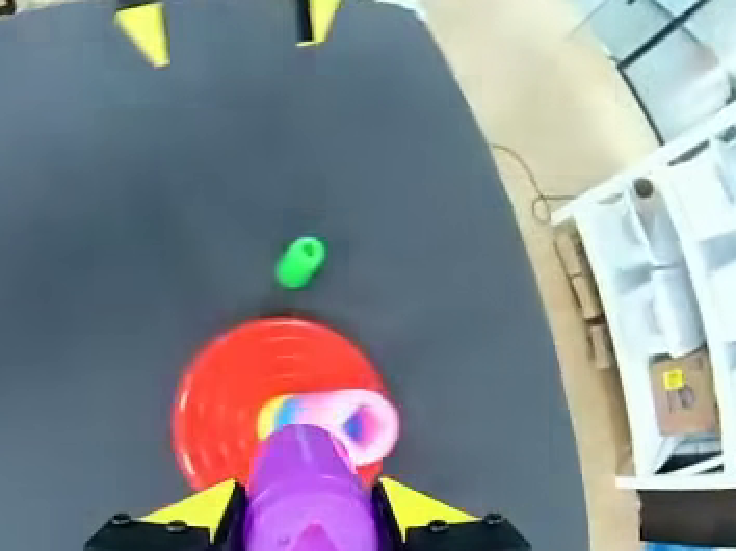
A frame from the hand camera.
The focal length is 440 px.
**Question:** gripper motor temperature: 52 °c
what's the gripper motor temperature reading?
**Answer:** 52 °c

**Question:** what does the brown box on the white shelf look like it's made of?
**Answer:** it looks like it's made of cardboard.

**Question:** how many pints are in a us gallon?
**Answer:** 8 pints

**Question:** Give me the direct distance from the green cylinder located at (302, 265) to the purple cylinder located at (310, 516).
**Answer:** I'd say 267 mm.

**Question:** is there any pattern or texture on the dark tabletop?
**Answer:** no, it looks plain and smooth with no obvious pattern.

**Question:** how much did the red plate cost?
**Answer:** i can't tell what it cost from a photo.

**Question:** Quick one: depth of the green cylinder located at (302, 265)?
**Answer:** I'd say 334 mm.

